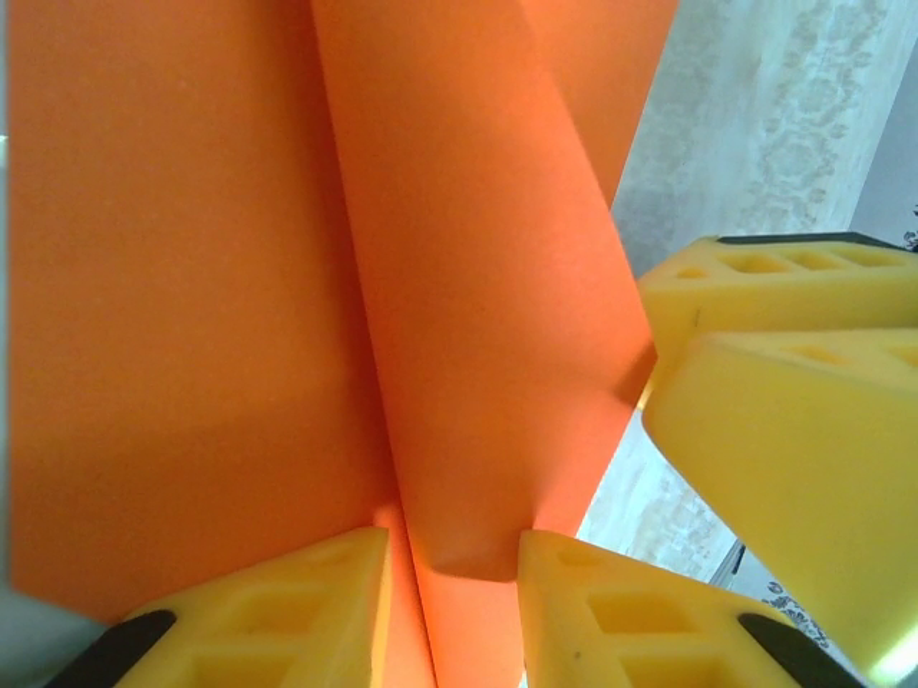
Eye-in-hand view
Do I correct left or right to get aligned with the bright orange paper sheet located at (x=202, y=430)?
Hmm, left.
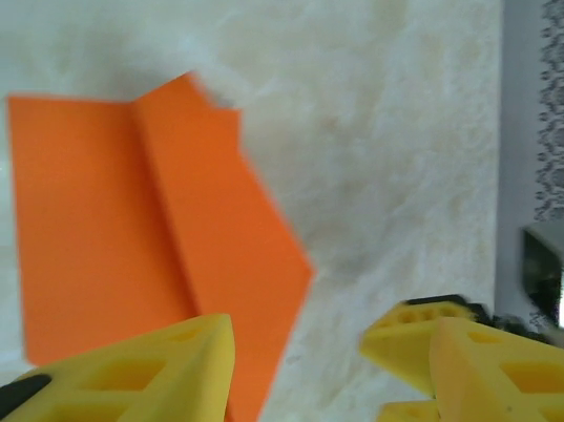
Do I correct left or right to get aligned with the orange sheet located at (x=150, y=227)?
Hmm, left.
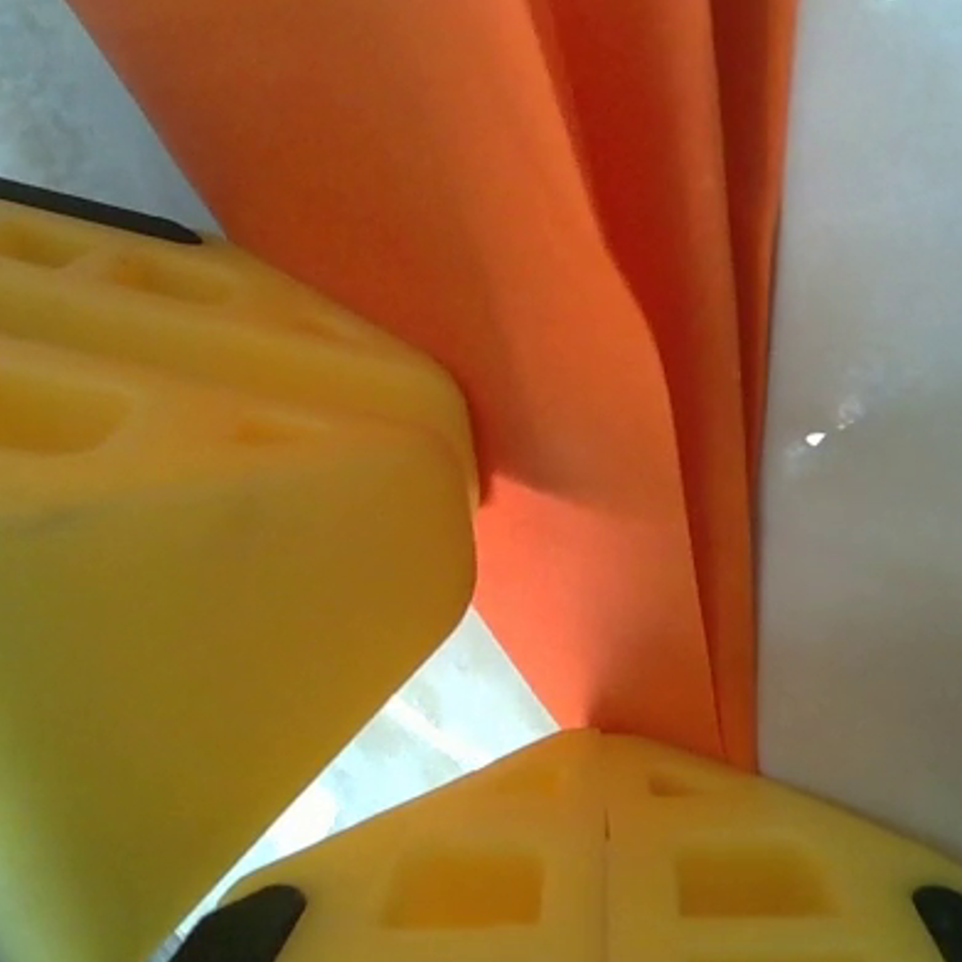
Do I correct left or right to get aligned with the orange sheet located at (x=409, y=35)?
Hmm, left.
